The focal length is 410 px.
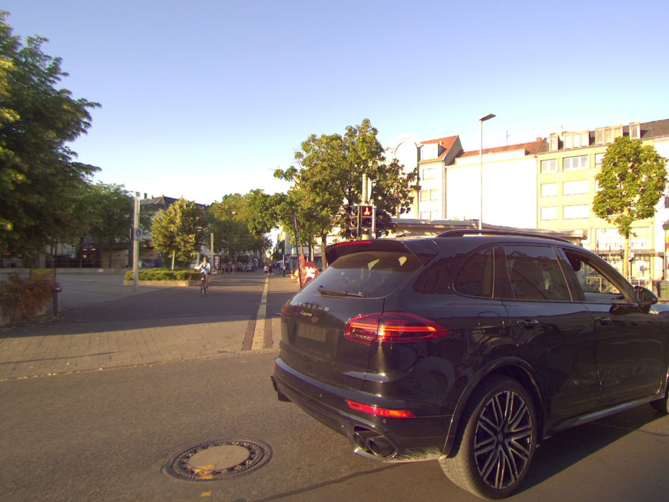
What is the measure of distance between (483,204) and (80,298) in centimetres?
5474

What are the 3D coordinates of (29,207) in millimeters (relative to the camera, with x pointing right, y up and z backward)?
(-7313, 991, -10253)

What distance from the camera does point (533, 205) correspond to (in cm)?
5666

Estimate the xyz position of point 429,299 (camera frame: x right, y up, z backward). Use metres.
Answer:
(0.59, -0.29, -2.51)

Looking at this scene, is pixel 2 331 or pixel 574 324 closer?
pixel 574 324

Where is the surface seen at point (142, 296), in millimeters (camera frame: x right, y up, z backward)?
(-8944, -2038, -19630)

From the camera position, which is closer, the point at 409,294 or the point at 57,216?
the point at 409,294

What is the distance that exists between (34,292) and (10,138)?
369cm

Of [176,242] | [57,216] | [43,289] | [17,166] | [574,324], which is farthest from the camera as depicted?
[176,242]

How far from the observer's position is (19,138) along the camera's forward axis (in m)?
9.57

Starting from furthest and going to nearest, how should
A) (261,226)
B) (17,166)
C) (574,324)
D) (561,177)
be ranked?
(561,177) → (261,226) → (17,166) → (574,324)

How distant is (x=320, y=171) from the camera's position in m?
18.1

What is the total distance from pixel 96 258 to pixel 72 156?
68191 millimetres

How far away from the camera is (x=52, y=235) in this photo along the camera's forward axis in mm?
10586

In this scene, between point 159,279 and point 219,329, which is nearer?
point 219,329

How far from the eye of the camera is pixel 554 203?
55062mm

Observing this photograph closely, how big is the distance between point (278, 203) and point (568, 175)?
4319 centimetres

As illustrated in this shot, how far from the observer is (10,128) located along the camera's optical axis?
376 inches

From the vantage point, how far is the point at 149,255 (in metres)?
67.1

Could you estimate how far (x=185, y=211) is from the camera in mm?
31878

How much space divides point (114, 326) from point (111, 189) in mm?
56159

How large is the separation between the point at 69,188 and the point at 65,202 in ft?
4.13

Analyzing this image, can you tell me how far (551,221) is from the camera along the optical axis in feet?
181
